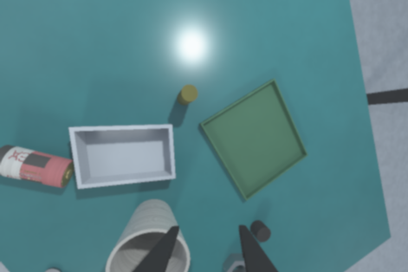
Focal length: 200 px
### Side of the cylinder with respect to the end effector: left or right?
left

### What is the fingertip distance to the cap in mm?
about 173 mm

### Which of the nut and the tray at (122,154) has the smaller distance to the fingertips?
the tray

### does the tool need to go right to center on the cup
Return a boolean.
false

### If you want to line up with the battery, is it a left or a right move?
left

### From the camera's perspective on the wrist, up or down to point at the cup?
down

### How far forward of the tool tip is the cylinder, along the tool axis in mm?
about 82 mm

